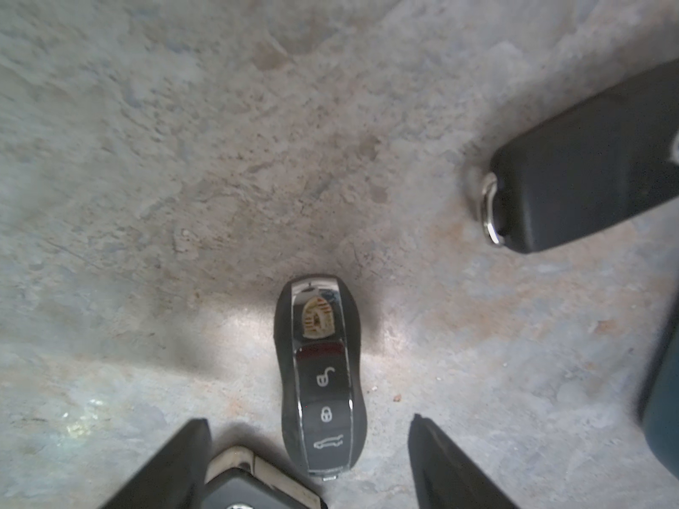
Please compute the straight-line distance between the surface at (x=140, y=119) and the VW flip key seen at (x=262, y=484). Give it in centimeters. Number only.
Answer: 12.4
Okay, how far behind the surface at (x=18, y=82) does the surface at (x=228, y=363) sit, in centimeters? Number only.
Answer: 3.7
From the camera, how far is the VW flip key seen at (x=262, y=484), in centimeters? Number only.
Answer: 10.6
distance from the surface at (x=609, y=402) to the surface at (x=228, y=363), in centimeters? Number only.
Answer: 16.9
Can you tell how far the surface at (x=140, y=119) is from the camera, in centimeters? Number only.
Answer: 7.1
